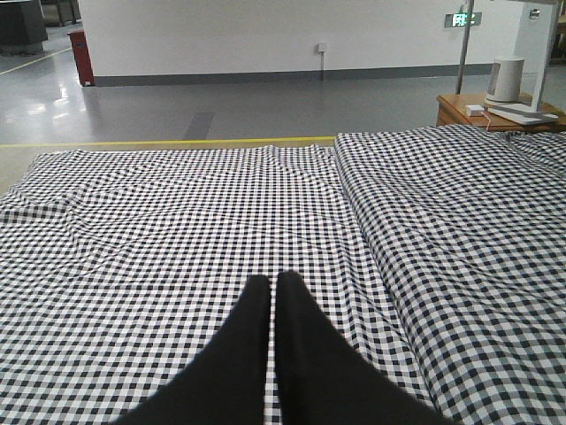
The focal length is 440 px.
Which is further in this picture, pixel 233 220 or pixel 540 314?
pixel 233 220

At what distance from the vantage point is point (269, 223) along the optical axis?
1.041 metres

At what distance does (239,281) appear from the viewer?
0.846 m

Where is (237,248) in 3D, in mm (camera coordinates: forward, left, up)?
(950, 86, -114)

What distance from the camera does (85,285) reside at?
854 millimetres

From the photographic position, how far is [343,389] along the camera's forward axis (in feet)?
0.215

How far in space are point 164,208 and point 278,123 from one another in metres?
2.391

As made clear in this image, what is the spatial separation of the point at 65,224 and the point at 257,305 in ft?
3.634

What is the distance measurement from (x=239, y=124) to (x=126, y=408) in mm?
2953

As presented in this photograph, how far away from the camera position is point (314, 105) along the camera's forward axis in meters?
3.821

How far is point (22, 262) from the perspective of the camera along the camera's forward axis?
942 millimetres

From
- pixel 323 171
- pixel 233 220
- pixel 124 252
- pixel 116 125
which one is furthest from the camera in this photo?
pixel 116 125

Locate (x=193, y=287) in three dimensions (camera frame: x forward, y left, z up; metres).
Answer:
(0.831, 0.160, -0.174)

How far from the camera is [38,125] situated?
363.5 cm

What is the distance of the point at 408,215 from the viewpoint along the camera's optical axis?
0.910 m

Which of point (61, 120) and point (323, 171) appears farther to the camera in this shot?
point (61, 120)

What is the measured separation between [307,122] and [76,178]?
2313 mm

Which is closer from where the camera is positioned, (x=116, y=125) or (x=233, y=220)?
(x=233, y=220)

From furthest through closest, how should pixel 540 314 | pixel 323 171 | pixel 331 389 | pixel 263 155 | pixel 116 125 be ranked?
pixel 116 125, pixel 263 155, pixel 323 171, pixel 540 314, pixel 331 389

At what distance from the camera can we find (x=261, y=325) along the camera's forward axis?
8.8 centimetres

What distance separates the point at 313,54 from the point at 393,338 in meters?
4.264

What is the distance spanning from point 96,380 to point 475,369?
529 mm

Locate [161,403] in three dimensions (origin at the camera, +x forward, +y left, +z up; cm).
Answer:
(6.3, 1.7, -3.0)
